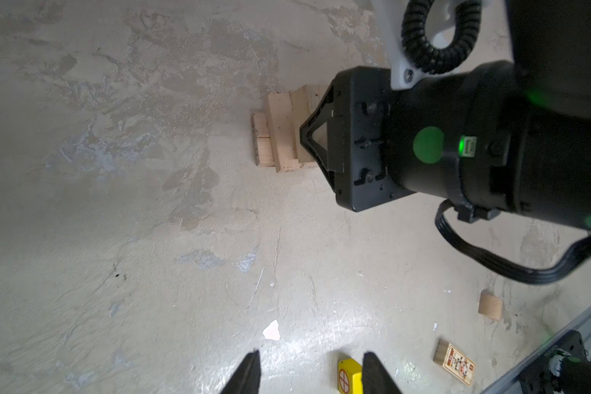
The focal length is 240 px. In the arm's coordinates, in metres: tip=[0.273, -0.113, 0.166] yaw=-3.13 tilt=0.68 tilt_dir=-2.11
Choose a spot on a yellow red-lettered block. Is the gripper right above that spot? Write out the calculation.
Yellow red-lettered block: pixel (351, 389)
Spot straight below the gripper: (246, 275)
Offset right in the image ≈ 0.098 m
Offset up in the image ≈ -0.106 m
Image right, in the arm's axes = (cos(yaw), sin(yaw)) = (cos(-3.13), sin(-3.13)) = (-1.000, -0.012)
Image up, in the arm's axes = (-sin(yaw), cos(yaw)) = (0.012, -1.000)
Move = offset right × image right + offset up × image up = 0.098 × (-1.000, -0.012) + (-0.106) × (0.012, -1.000) = (-0.099, 0.105) m
New position = tip + move = (0.273, -0.113) + (-0.099, 0.105) = (0.174, -0.008) m
Distance to move = √((-0.099)² + 0.105²) = 0.144 m
Lined up (within 0.02 m)? 0.144 ≥ 0.02, so no
